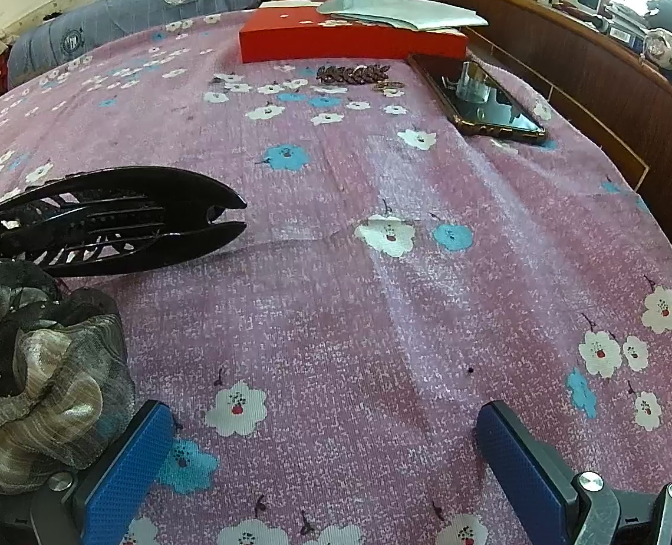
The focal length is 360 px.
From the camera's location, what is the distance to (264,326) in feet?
0.429

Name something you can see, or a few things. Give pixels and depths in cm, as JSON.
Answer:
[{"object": "grey scrunchie", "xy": [20, 388], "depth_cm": 6.4}]

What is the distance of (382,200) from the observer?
175 mm

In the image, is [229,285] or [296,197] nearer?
[229,285]

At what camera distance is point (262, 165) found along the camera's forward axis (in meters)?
0.196

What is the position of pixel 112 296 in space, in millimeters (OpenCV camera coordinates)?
(-98, 9, 138)

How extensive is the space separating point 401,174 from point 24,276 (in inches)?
7.14

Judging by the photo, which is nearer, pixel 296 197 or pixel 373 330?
pixel 373 330

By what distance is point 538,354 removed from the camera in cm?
12.3

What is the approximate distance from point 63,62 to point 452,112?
1886mm

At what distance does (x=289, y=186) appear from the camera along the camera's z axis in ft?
0.600

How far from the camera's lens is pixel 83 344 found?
7.8 centimetres

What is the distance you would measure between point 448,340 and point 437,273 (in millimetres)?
31

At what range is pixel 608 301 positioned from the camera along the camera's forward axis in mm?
138

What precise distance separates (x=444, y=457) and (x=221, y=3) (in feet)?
5.405

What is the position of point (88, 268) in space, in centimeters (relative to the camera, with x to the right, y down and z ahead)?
(-10.0, -0.3, 12.3)

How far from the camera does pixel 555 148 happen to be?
21.8 cm
